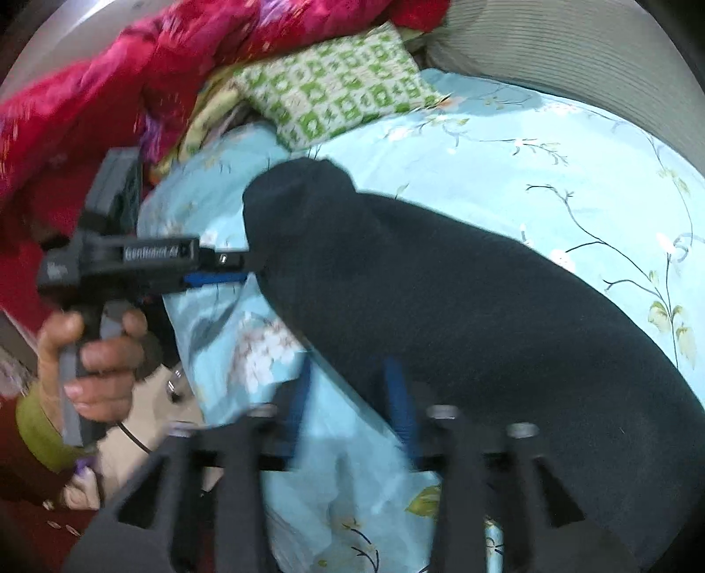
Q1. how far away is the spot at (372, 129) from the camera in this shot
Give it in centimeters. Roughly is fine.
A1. 39cm.

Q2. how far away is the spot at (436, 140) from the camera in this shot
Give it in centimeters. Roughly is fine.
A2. 33cm.

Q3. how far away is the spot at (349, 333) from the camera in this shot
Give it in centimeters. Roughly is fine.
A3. 17cm.

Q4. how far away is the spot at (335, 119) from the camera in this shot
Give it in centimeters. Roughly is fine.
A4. 39cm.

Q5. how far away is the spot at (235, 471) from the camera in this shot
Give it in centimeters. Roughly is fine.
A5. 5cm.

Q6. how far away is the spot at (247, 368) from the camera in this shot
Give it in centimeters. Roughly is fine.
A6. 19cm.

